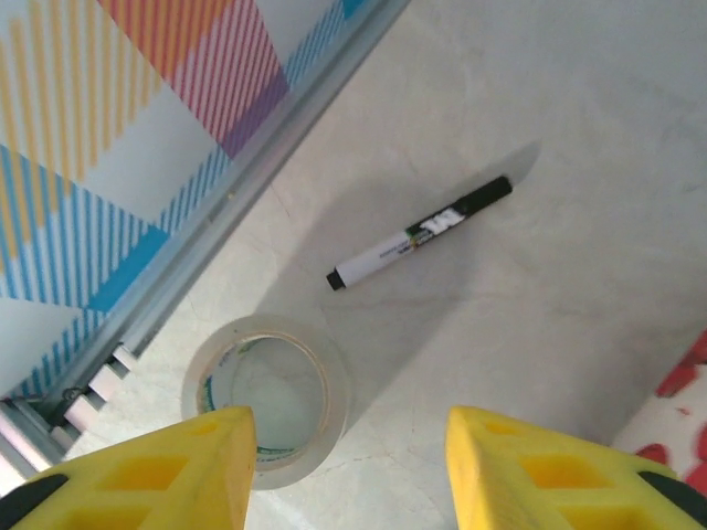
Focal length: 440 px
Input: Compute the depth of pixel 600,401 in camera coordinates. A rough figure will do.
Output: Looks like 28 centimeters.
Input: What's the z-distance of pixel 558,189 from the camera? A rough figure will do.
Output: It's 31 centimeters away.
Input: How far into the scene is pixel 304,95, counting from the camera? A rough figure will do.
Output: Somewhere near 39 centimeters.
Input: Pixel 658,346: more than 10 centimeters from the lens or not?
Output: Yes
